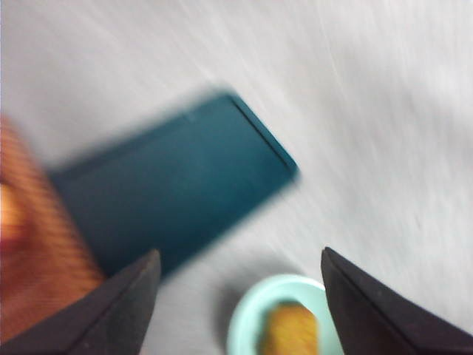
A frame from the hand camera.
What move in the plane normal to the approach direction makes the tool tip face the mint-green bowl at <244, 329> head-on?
Right: 0.1 in, down: 7.6 in.
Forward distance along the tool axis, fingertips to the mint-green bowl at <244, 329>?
6.4 in.
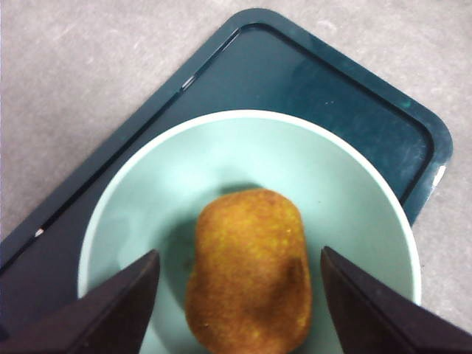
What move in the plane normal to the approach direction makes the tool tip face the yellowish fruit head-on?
Right: 0.1 in, down: 0.3 in.
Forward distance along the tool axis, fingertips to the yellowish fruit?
0.2 in.
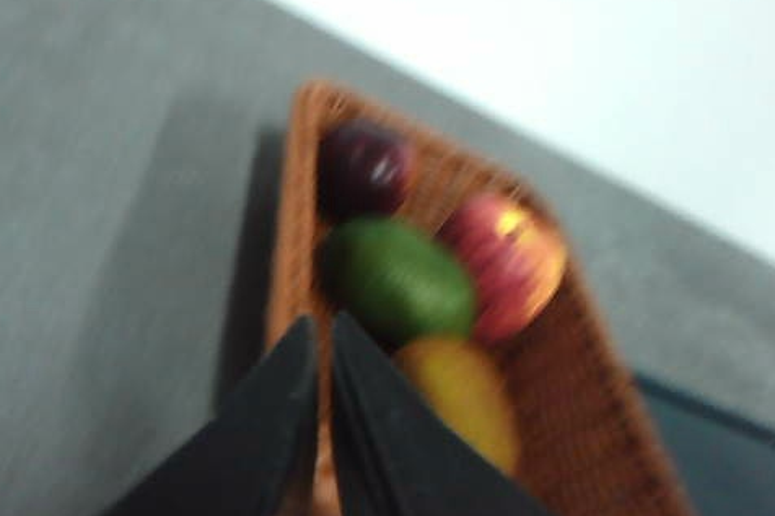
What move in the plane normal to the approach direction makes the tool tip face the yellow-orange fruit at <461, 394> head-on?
Right: 2.1 in, down: 4.9 in.
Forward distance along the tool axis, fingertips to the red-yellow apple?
9.4 in.
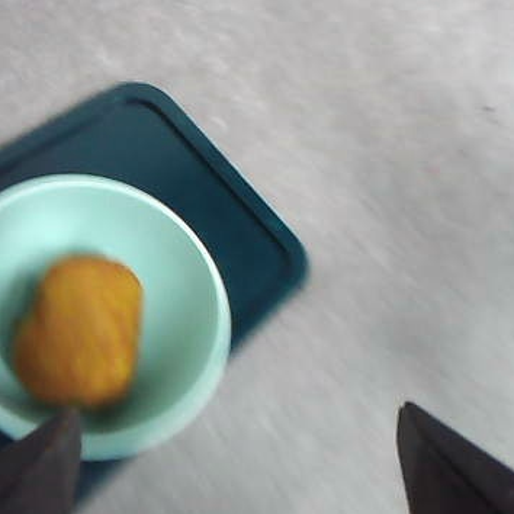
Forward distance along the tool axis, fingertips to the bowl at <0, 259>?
7.3 in.
